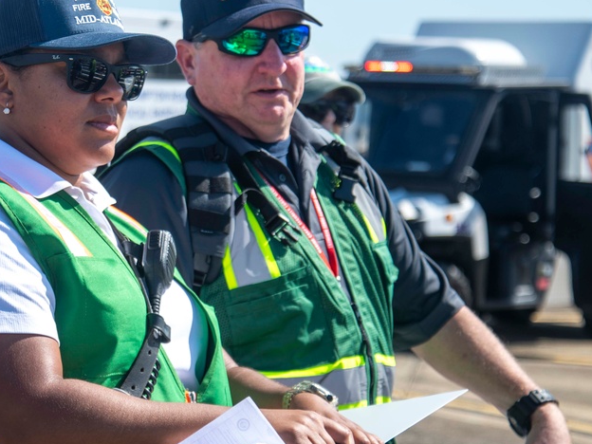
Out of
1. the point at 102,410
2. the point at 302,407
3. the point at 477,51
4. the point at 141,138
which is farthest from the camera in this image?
the point at 477,51

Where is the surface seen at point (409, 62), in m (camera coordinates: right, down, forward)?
(1.00, -1.41, 11.47)

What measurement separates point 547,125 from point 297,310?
910cm

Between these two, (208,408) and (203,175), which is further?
(203,175)

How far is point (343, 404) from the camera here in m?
2.69

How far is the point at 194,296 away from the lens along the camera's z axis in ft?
7.32

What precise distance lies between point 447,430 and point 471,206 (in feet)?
10.3

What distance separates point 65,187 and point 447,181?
8678 mm

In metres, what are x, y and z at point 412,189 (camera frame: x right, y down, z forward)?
(0.96, -0.27, 10.68)

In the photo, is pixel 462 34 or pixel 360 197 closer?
pixel 360 197

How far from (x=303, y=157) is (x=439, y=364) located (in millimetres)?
653

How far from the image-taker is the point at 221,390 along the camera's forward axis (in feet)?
7.09

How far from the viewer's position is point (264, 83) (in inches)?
114

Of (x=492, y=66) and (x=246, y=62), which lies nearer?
(x=246, y=62)

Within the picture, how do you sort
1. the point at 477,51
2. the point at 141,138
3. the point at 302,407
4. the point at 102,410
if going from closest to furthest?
the point at 102,410 → the point at 302,407 → the point at 141,138 → the point at 477,51

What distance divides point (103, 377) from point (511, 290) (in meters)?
9.23

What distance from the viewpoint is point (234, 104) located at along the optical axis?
2.91 metres

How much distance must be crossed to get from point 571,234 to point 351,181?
28.5ft

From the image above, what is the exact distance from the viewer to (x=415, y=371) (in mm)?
9600

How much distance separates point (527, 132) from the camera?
1160 centimetres

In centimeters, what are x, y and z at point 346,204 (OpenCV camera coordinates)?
(11, -4, 294)

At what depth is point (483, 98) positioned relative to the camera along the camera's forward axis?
36.0ft

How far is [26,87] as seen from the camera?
207 cm
